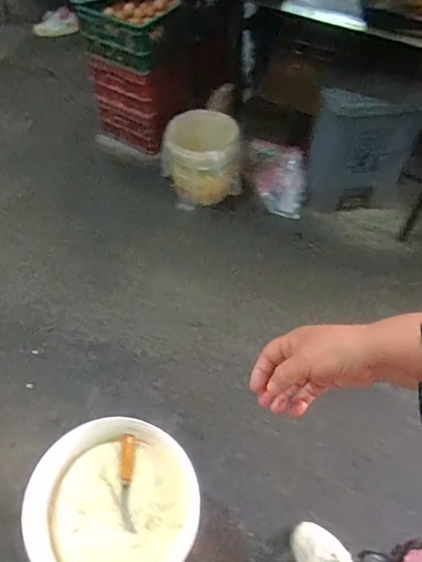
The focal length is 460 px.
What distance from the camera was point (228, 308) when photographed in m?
1.59

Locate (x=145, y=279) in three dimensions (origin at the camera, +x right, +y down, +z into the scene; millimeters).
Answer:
(-229, -4, 1603)

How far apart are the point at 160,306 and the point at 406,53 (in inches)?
40.91

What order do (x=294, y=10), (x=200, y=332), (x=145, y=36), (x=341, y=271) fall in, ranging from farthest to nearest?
(x=341, y=271) > (x=145, y=36) > (x=200, y=332) > (x=294, y=10)

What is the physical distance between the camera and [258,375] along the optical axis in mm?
485

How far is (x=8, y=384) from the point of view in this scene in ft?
4.47

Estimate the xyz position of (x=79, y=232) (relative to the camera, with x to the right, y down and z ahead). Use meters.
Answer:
(-0.478, -0.178, 1.664)

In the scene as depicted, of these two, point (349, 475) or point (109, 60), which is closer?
point (349, 475)

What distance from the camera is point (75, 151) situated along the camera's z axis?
71.07 inches

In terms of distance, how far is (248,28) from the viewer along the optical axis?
1427 millimetres

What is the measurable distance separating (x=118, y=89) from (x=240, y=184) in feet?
2.11

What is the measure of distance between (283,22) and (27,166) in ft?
4.02

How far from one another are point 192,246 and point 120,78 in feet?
2.42

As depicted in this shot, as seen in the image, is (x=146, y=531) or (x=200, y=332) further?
(x=200, y=332)

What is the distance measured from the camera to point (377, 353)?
41.2 cm

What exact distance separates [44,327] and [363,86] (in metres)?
1.34

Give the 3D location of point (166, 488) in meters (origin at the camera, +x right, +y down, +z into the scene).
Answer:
(-0.089, 0.413, 0.918)

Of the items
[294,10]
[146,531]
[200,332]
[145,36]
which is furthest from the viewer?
[145,36]

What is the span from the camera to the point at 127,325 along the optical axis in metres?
1.46

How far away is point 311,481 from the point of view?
122.2cm

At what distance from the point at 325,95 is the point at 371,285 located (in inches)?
28.03

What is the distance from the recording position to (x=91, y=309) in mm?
1507

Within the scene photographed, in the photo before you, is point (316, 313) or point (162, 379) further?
point (316, 313)
